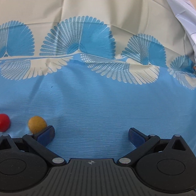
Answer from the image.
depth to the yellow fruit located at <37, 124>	12.9 cm.
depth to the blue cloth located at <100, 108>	18.7 cm.
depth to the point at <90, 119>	16.6 cm.
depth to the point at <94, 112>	17.8 cm.
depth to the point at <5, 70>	25.7 cm.
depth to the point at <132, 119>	17.9 cm.
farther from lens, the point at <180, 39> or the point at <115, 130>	The point at <180, 39>.
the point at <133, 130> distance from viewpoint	12.1 cm.
